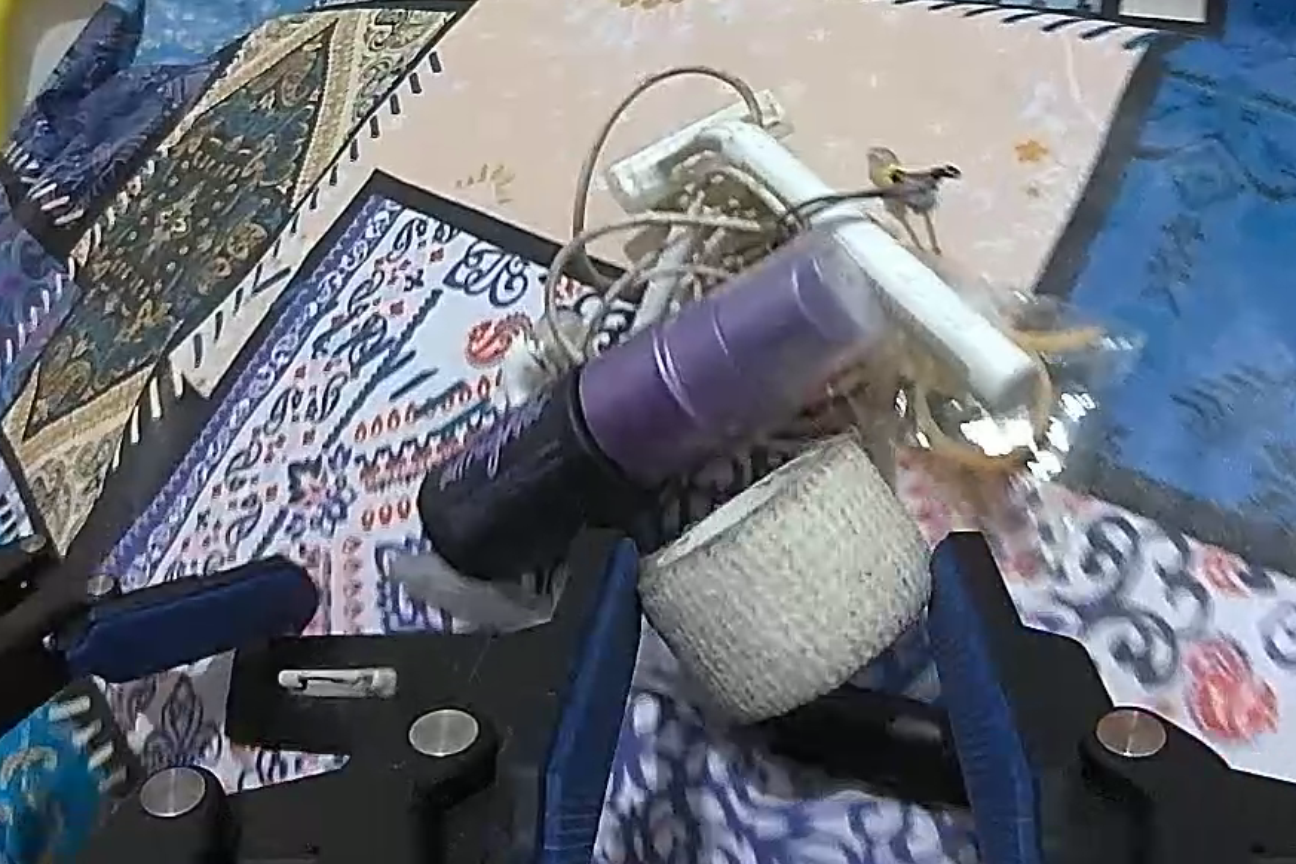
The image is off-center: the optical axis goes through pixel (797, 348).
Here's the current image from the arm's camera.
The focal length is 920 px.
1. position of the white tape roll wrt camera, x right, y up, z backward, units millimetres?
(2, -31, -108)
